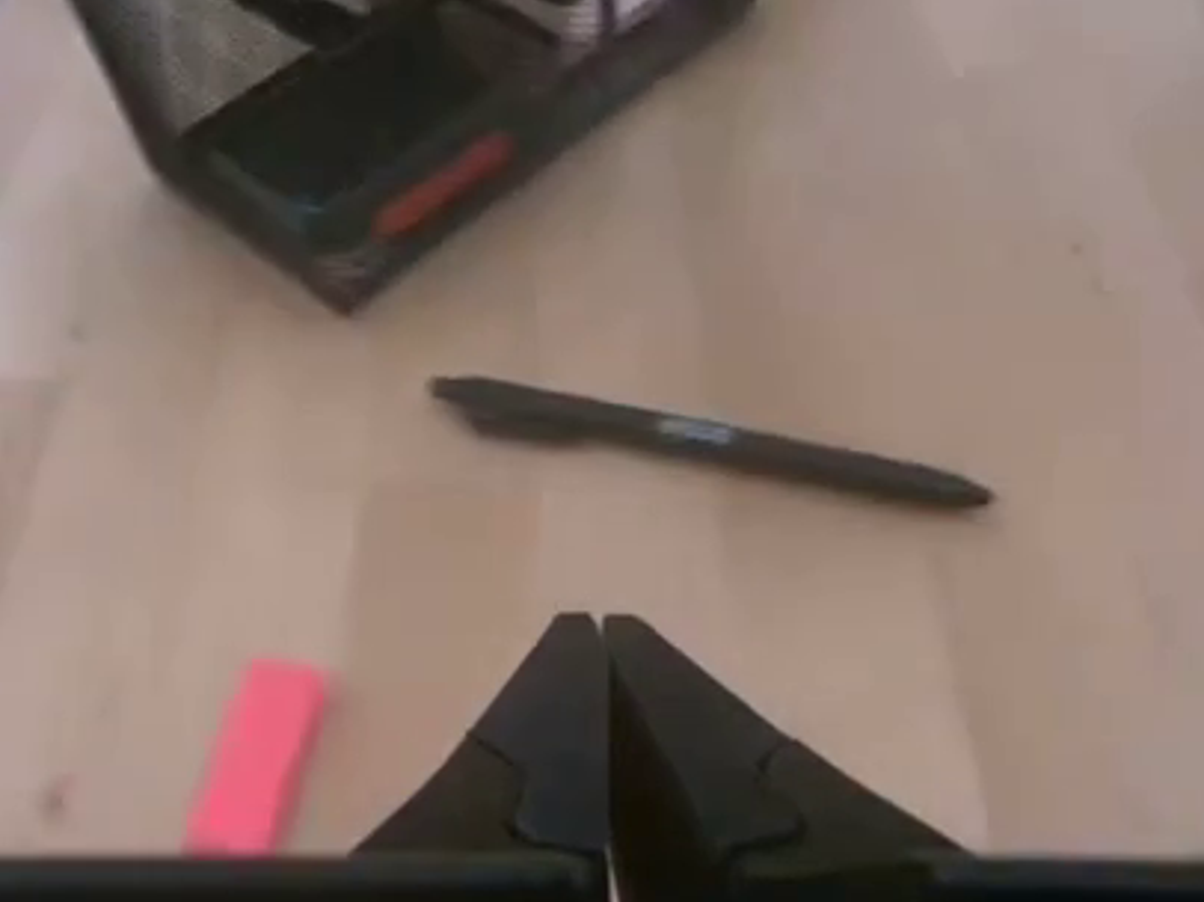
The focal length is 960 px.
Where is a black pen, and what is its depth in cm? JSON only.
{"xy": [517, 410], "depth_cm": 25.7}
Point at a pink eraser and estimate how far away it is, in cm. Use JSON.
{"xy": [238, 811], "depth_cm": 20.6}
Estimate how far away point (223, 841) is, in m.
0.203
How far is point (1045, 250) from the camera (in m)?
0.283
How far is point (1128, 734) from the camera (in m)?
0.207
